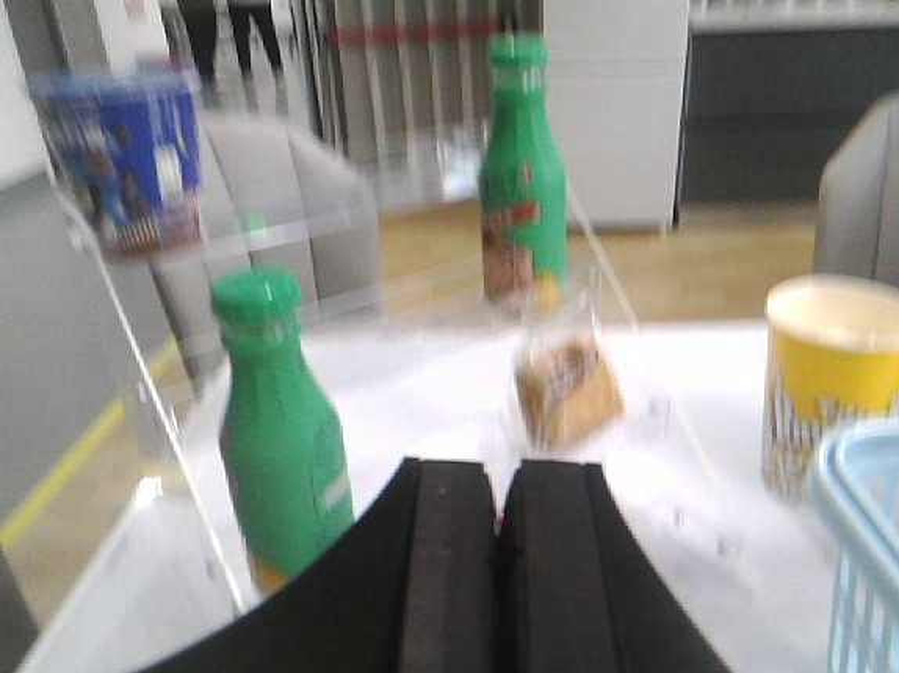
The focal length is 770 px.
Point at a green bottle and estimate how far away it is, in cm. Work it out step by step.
Location: (279, 439)
Edge pixels: (221, 439), (336, 413)
Size in pixels = √((336 - 221)² + (439 - 413)²) = 118 px
Actual size ≈ 6.0 cm
Distance = focal length × actual size / size in pixels = 770 × 6.0 / 118 = 39.2 cm
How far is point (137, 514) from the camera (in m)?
0.697
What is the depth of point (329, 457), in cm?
41.9
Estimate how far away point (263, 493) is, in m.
0.412
